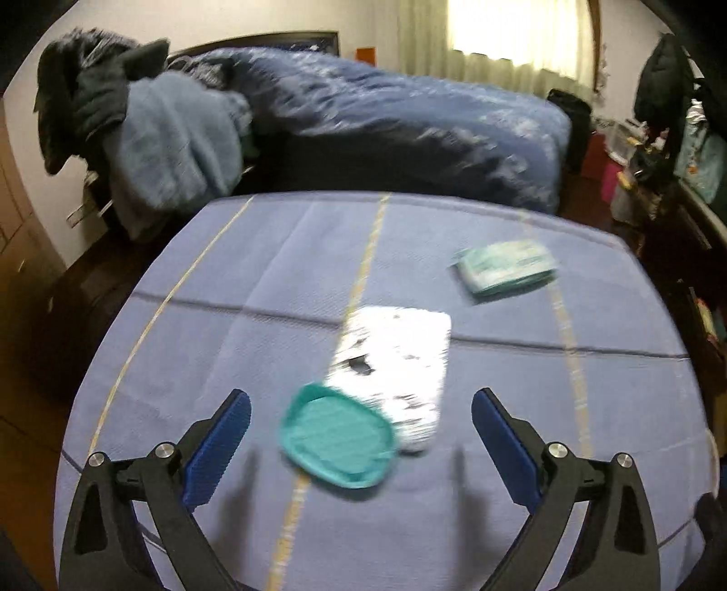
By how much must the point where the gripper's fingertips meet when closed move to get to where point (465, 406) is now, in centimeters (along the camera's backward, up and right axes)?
(-0.7, -1.6, 5.7)

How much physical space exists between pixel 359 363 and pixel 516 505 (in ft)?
0.392

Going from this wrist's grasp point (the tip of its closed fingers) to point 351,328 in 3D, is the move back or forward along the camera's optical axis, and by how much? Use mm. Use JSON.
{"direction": "forward", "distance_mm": 40}

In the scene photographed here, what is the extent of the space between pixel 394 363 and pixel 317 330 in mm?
54

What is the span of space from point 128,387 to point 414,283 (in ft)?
0.740

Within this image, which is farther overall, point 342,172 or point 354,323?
point 342,172

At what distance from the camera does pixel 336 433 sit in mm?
120

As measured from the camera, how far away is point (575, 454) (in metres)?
0.108

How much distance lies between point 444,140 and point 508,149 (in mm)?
99

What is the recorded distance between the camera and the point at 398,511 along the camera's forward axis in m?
0.105

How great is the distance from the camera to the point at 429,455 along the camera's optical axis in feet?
0.399

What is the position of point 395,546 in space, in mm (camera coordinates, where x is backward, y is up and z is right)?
(-93, -106, 16)

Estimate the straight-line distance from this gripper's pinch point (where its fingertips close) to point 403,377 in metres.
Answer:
0.028

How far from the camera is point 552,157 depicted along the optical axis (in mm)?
324

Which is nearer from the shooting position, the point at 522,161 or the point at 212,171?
the point at 522,161

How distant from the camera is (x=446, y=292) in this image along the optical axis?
0.623 feet

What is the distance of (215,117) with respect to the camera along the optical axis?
41.1cm

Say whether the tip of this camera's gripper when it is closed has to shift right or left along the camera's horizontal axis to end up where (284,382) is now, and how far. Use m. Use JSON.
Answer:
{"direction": "left", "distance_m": 0.042}

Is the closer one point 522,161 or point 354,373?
point 354,373

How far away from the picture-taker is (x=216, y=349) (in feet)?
0.543

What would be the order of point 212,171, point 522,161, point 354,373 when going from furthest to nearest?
point 212,171 → point 522,161 → point 354,373

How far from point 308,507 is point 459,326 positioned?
0.137m

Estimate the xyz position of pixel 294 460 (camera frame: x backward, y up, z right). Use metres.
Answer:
(-0.123, -0.074, -0.032)

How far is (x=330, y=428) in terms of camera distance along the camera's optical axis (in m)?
0.122

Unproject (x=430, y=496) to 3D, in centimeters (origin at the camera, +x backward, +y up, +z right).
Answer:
(-10.8, -8.7, 3.4)

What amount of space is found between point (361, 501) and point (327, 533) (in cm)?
2.3

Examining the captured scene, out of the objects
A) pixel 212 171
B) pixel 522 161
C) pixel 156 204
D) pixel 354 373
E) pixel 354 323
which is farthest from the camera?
pixel 212 171
